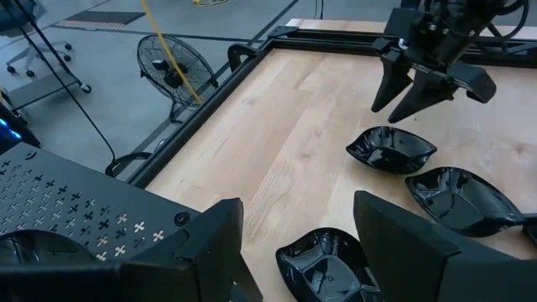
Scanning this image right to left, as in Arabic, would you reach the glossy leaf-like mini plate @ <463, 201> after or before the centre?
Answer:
before
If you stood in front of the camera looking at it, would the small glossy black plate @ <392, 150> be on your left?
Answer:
yes
